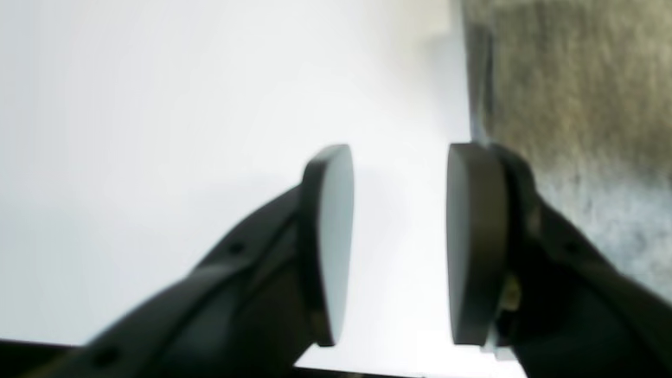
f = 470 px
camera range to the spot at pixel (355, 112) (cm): 15.5
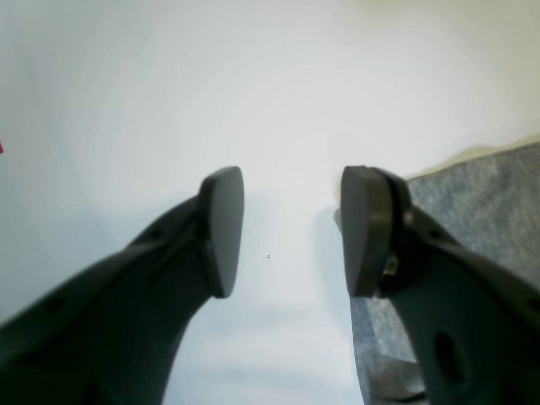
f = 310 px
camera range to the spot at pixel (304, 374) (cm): 23.9
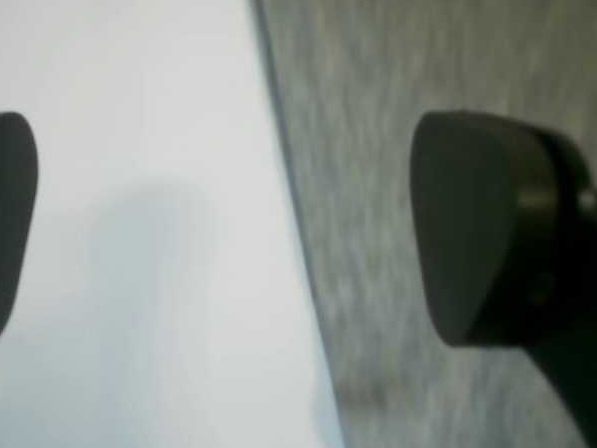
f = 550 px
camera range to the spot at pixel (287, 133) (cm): 19.3
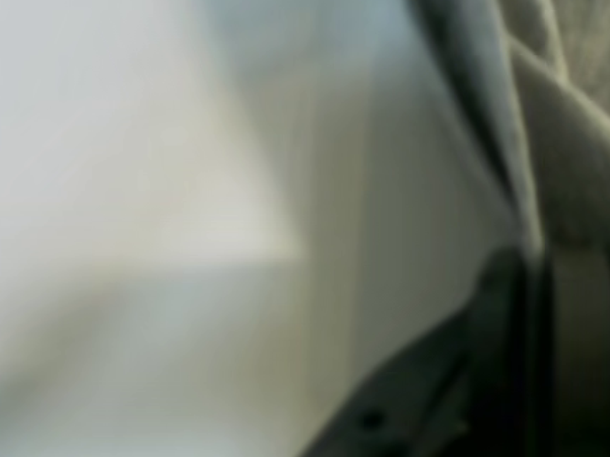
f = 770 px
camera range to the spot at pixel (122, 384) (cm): 11.7
